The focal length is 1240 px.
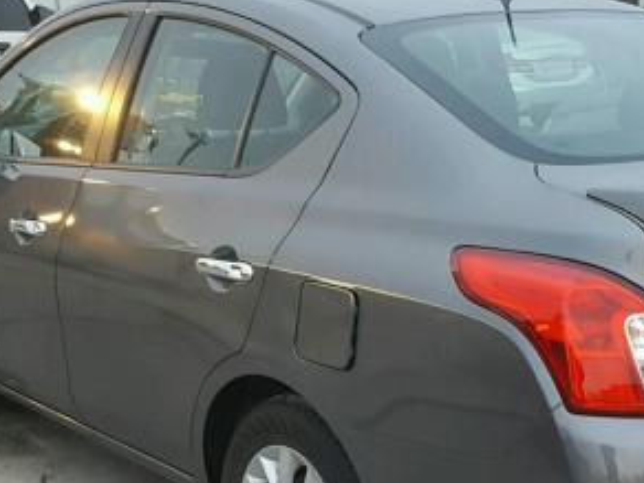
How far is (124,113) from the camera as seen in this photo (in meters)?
3.72

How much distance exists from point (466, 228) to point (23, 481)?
2.50m

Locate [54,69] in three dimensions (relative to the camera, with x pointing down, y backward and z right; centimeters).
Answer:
(-56, -420, -88)

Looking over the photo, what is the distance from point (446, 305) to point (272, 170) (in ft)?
2.59

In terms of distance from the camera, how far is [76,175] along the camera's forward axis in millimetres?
3814

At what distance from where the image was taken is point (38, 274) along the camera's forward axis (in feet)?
12.9

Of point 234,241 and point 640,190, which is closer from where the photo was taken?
point 640,190

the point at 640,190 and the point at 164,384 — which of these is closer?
the point at 640,190

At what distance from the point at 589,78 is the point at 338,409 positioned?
1.11 meters

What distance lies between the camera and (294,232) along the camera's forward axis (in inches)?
115

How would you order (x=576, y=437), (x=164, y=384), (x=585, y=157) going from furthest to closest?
(x=164, y=384)
(x=585, y=157)
(x=576, y=437)

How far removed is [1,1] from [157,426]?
12.5m

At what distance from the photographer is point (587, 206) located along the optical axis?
2.40 m

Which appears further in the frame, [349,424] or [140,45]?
[140,45]

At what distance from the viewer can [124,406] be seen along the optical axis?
11.9ft

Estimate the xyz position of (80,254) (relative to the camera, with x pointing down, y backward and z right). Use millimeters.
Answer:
(41, -3703, -705)

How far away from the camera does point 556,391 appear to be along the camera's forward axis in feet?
7.45

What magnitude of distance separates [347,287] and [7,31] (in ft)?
42.7

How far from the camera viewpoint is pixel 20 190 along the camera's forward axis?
4.06 m

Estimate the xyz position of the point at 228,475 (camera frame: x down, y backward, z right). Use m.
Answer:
(0.60, -3.20, -0.24)

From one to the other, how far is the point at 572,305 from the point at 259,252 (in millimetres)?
939

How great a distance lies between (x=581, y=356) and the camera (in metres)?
2.26

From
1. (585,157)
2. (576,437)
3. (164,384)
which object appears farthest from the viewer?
(164,384)
